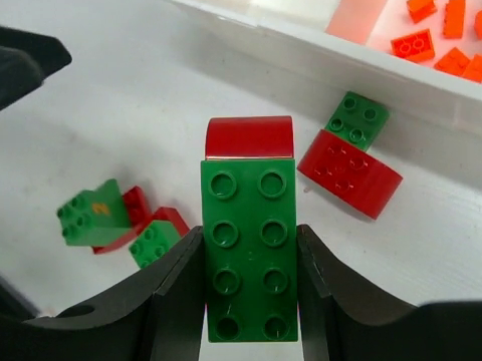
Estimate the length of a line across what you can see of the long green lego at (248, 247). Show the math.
Real size ≈ 6.0 cm
Edge pixels: (247, 160), (251, 341)
Apparent size = √((251 − 247)² + (341 − 160)²) = 181 px
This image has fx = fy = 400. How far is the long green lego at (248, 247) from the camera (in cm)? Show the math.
Distance = focal length × real size / apparent size = 400 × 6.0 / 181 = 13.3 cm
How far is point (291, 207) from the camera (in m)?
0.13
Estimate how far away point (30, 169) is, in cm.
40.8
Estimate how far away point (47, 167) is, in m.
0.40
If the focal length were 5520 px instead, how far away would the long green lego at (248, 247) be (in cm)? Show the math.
Distance = focal length × real size / apparent size = 5520 × 6.0 / 181 = 183.0 cm
